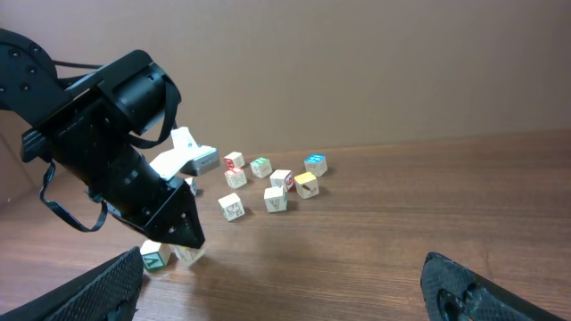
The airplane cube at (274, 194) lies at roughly 0.454 m from the camera.
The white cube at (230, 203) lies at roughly 0.456 m from the camera.
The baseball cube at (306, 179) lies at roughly 0.475 m from the camera.
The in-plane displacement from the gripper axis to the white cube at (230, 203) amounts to 0.084 m to the left and 0.181 m down.
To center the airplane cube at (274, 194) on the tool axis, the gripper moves 0.015 m to the left and 0.167 m down.
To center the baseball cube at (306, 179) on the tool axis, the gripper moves 0.036 m to the right and 0.156 m down.
